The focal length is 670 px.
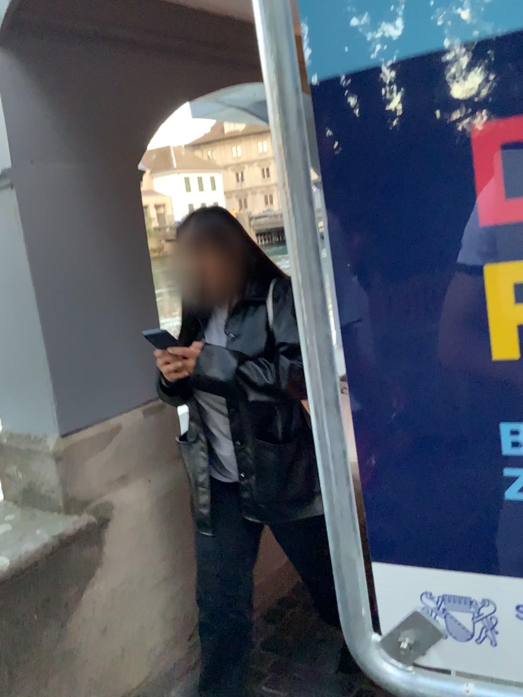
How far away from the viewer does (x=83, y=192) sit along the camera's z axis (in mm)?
1950

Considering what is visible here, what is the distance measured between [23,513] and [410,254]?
1.75 m

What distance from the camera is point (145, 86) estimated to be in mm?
2123

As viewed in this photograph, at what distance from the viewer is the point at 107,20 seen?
6.47 feet

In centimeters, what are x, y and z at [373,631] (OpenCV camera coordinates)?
(10, 25, 60)

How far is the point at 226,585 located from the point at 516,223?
163 centimetres

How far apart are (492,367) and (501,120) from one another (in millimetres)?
174

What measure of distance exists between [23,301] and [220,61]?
1.15 m

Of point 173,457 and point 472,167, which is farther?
point 173,457

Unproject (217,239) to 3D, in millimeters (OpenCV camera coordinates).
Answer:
(-116, -287, 1735)

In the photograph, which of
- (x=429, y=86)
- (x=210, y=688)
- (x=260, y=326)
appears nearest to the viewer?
(x=429, y=86)

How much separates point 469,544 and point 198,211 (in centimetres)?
137

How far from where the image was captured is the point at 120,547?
199 cm

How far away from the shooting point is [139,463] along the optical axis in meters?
2.10

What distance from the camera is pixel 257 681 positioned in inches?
82.3

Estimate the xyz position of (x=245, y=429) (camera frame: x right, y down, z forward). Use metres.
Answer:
(-0.04, 0.21, 1.76)

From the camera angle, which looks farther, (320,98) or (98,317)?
(98,317)

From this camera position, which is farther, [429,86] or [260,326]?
[260,326]

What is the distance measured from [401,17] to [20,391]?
175cm

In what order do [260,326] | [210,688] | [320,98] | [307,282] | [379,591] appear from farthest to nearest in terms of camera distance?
[210,688] > [260,326] > [379,591] > [307,282] > [320,98]

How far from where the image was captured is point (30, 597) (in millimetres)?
1734

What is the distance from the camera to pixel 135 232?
2.15 meters

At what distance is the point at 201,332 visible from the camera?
5.70 ft
